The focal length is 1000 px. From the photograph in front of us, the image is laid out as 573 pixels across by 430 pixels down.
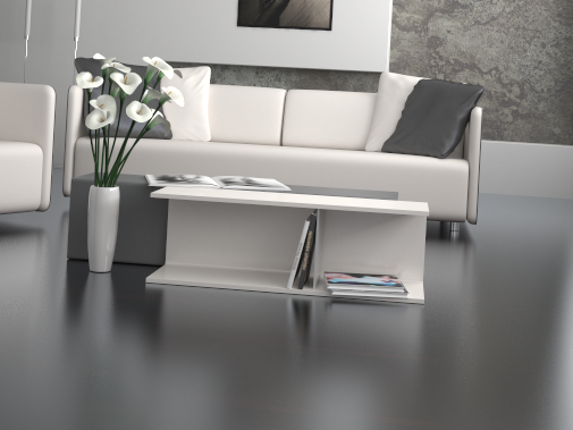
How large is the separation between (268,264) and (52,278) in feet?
2.58

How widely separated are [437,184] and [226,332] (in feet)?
8.33

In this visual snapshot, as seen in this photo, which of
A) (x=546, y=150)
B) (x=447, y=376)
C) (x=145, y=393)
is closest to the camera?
(x=145, y=393)

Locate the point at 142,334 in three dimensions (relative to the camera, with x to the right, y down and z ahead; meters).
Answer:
(-0.40, 0.33, 2.85)

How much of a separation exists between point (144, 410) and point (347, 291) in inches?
53.0

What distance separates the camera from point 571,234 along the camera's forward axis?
5461 mm

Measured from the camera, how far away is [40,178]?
477 cm

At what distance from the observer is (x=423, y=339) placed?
9.73 ft

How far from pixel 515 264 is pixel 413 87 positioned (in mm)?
1678

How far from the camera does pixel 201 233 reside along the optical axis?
381 cm

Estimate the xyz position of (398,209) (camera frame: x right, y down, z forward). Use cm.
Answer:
(38, -2, 343)

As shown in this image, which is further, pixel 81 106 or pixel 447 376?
pixel 81 106

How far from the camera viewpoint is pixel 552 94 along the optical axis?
765 cm

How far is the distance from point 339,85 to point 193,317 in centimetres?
504

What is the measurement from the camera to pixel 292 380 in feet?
8.17

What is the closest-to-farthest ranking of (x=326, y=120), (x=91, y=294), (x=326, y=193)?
1. (x=91, y=294)
2. (x=326, y=193)
3. (x=326, y=120)

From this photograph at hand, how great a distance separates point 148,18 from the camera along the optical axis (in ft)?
25.6

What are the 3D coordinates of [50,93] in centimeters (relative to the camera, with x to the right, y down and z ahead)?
(-113, -58, 475)

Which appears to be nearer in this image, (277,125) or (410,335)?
(410,335)

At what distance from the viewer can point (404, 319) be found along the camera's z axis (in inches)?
126

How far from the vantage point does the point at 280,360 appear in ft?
8.74

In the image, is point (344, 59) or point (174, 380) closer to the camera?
point (174, 380)

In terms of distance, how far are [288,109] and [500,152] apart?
7.43 ft
